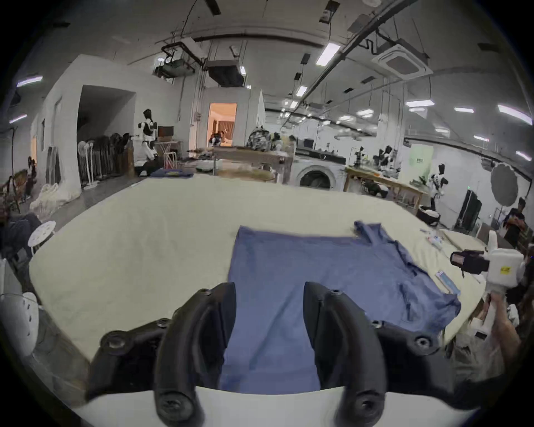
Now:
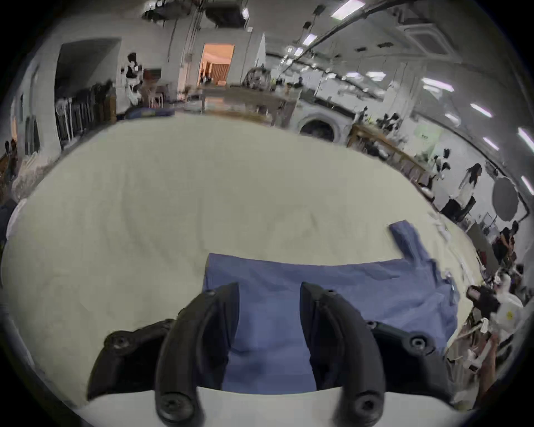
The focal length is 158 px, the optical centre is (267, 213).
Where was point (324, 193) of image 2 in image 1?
[310, 229]
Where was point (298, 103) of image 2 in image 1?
[294, 158]
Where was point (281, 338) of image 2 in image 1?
[272, 307]
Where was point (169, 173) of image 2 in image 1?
[200, 219]
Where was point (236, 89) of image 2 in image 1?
[242, 150]
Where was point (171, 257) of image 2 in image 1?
[207, 264]
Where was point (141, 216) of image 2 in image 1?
[186, 243]
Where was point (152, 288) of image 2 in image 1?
[194, 279]
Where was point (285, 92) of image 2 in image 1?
[284, 148]
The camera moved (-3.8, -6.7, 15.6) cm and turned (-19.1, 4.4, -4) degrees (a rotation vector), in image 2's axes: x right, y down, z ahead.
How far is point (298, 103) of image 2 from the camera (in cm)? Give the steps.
Same point in image 1: (294, 158)
Lens distortion: too large to triangulate
Estimated depth ≈ 112.0 cm
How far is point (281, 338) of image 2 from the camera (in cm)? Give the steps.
Same point in image 1: (272, 307)
Lens distortion: too large to triangulate
Estimated depth ≈ 14.8 cm
